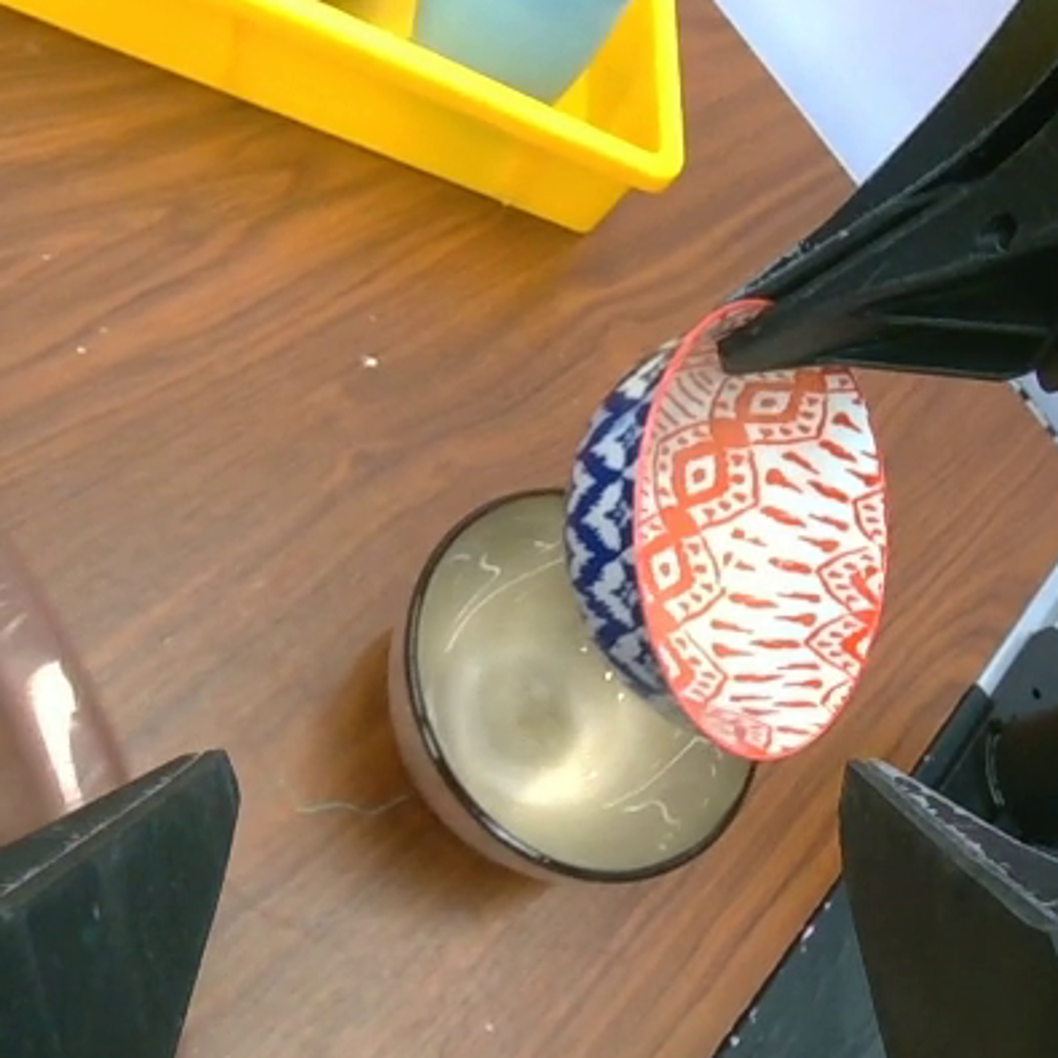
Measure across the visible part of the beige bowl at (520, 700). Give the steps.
Physical size ~ 12.0 cm
Opposite edges: (431, 555), (652, 878)
Size in pixels = sqrt((652 - 431)**2 + (878 - 555)**2) = 391 px
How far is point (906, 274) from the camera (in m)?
0.238
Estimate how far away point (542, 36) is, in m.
0.418
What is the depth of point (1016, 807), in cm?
47.7
